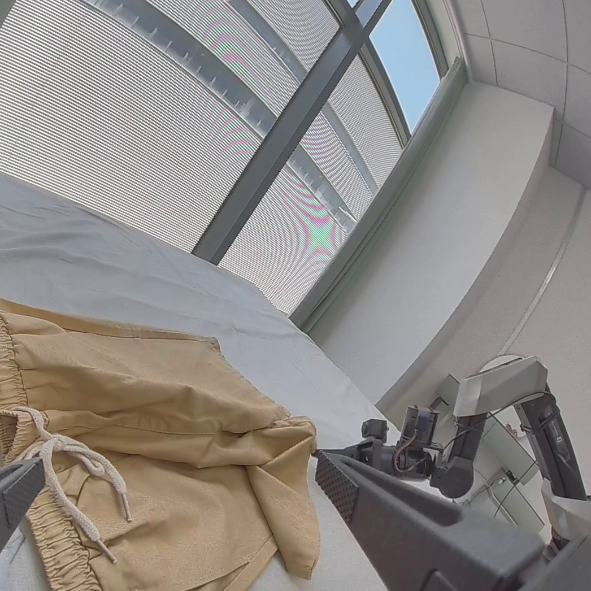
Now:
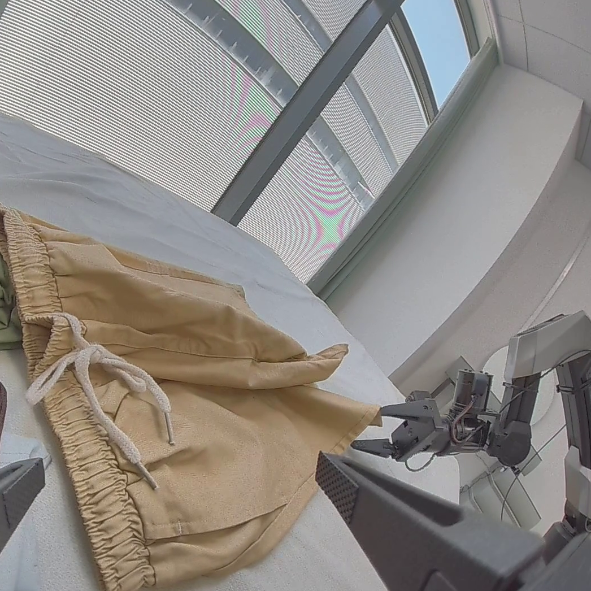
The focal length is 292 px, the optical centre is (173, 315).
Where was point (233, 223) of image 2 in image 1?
[215, 260]
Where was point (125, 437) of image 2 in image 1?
[85, 519]
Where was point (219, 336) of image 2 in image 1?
[178, 415]
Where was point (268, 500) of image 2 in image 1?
[227, 563]
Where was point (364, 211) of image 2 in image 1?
[346, 234]
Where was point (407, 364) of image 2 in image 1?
[395, 388]
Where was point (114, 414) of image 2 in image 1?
[77, 497]
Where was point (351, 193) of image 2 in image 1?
[333, 217]
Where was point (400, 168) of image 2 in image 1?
[380, 191]
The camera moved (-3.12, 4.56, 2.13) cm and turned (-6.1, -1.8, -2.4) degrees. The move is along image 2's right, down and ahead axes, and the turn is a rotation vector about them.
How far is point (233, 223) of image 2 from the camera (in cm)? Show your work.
Same point in image 1: (215, 260)
Lens distortion: small
Without the rotation = (215, 260) rotated by (6.1, 1.8, 2.4) degrees = (229, 229)
Parallax in y = 229 - 223 = 6 px, too small to triangulate
Depth by eye ≈ 149.2 cm
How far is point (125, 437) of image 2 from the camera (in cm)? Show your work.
Same point in image 1: (85, 519)
Lens distortion: too large to triangulate
Depth by eye ≈ 16.6 cm
